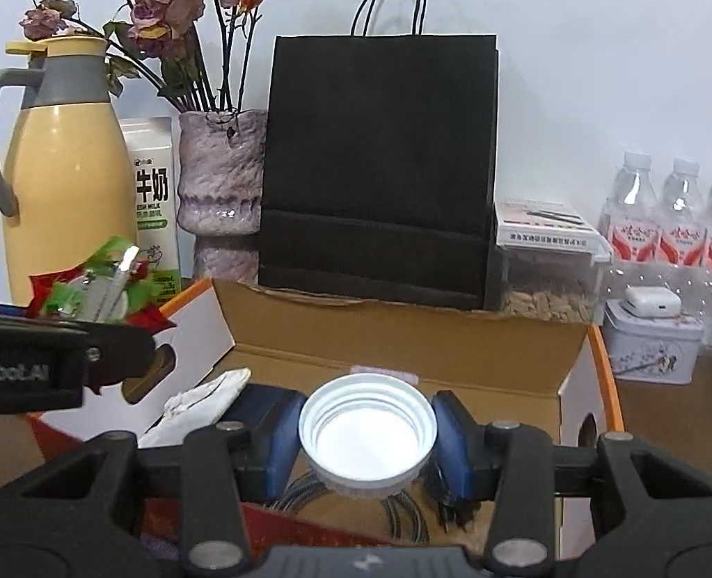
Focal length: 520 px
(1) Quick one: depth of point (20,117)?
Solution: 37.4 centimeters
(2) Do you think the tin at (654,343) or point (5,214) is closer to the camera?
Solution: point (5,214)
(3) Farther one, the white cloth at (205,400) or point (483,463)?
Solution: the white cloth at (205,400)
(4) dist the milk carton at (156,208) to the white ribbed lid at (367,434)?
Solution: 52.2 centimeters
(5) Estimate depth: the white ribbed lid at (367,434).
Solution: 13.3 centimeters
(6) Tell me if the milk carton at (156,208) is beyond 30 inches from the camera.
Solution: no
